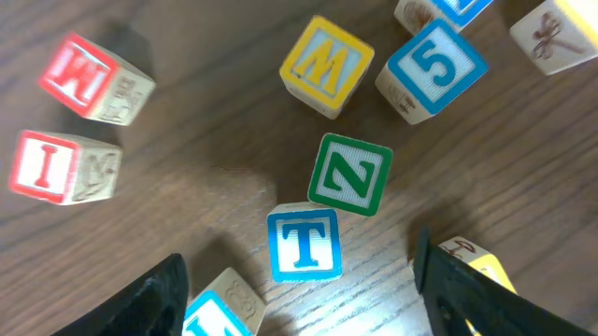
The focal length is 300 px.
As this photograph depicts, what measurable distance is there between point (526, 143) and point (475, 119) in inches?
1.07

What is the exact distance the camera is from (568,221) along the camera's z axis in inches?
5.79

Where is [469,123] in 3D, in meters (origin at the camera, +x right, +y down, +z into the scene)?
(0.087, -0.022, 0.151)

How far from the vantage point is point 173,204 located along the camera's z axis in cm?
16.5

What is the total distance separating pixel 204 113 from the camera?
164 mm

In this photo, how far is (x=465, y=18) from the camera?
0.401 ft

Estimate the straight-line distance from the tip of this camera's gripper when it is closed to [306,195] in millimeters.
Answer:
67

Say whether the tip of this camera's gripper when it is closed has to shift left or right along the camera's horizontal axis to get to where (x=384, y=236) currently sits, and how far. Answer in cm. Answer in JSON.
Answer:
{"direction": "right", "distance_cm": 4.5}

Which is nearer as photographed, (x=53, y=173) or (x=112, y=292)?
(x=53, y=173)

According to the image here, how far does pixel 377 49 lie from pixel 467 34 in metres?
0.05

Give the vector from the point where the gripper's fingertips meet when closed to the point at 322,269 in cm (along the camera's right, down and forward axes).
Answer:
(1.1, 0.8, 3.2)

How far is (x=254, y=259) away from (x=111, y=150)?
95mm

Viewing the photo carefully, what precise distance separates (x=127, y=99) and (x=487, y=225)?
0.629 ft

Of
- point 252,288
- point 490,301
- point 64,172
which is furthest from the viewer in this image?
point 252,288

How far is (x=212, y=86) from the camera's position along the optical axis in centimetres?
16.3

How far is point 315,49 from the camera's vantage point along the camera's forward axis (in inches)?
5.01

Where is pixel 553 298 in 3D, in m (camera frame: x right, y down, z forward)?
(0.127, 0.065, 0.148)

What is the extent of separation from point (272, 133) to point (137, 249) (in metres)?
0.10

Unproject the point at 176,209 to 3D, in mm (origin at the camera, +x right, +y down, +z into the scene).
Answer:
(-65, 23, 165)

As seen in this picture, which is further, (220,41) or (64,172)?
(220,41)

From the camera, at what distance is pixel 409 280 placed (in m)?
0.15

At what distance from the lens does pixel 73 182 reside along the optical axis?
0.457 ft

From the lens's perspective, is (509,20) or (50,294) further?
(50,294)

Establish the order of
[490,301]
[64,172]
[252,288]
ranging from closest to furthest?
[490,301], [64,172], [252,288]

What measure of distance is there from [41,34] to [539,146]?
27.5 centimetres

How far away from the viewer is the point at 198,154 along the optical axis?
0.537ft

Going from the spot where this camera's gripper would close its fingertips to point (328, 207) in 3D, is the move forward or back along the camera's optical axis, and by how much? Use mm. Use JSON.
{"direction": "forward", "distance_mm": 35}
